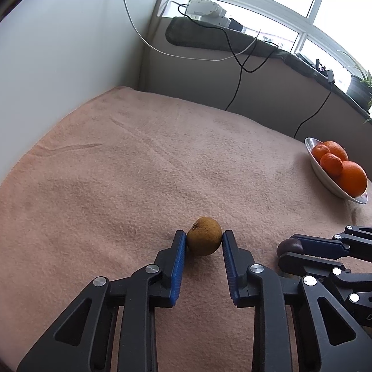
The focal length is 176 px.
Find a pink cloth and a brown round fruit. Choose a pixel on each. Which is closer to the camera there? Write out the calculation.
Pink cloth: pixel (121, 177), depth ≈ 15.6 cm
Brown round fruit: pixel (204, 236), depth ≈ 11.5 cm
Compare the depths: 11.5 < 15.6
Answer: brown round fruit
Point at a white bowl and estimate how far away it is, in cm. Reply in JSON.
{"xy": [322, 177], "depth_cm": 24.8}
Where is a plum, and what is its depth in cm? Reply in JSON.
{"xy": [289, 247], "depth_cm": 13.1}
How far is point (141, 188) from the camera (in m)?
0.154
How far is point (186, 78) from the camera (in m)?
0.409
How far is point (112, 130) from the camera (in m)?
0.200
